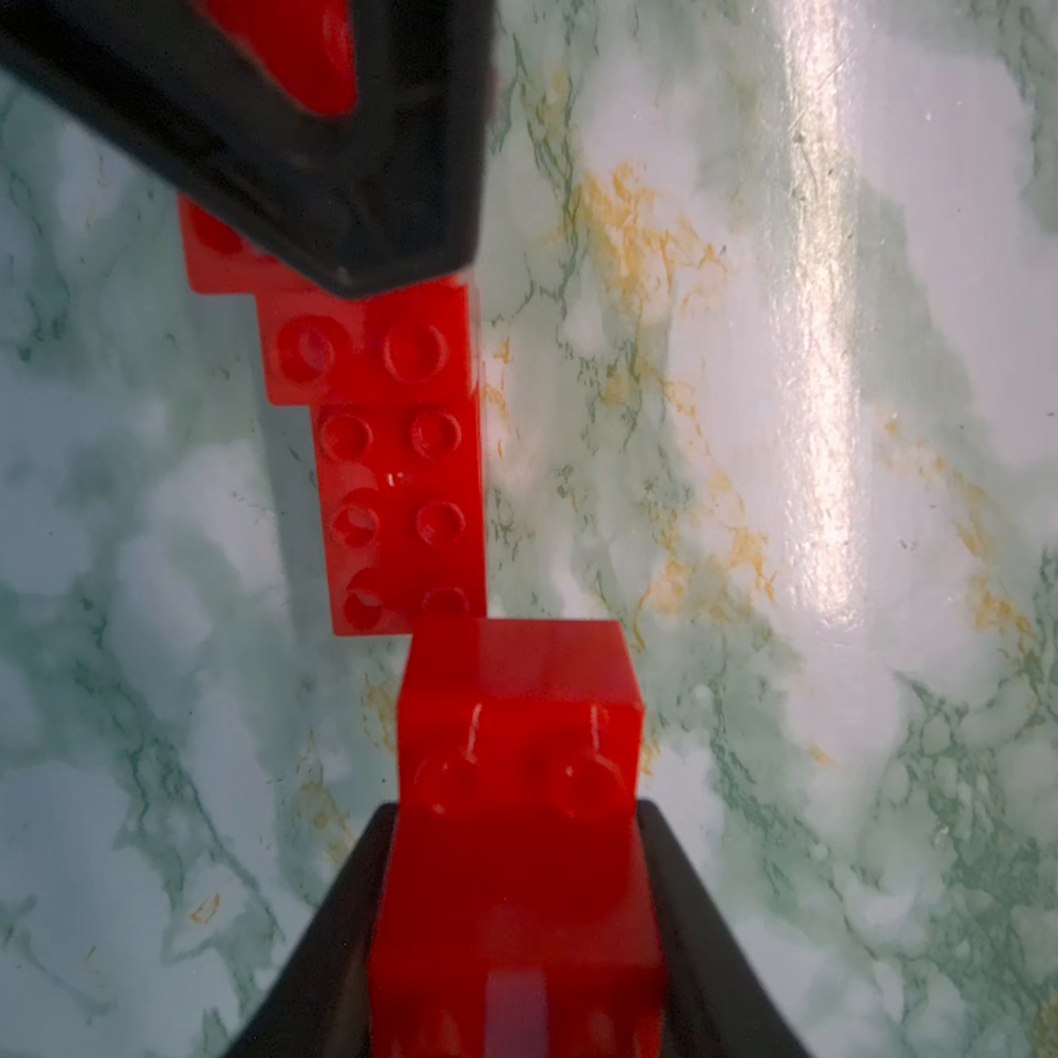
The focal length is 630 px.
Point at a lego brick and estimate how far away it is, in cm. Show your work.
Location: (520, 698)
Opposite edges: (397, 718), (642, 721)
Apparent size = √((642 - 397)² + (721 - 718)²) = 245 px
Physical size ≈ 3.0 cm
Distance from the camera = focal length × physical size / apparent size = 630 × 3.0 / 245 = 7.7 cm
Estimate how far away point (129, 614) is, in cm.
16.6
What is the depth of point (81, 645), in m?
0.168
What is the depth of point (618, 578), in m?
0.166
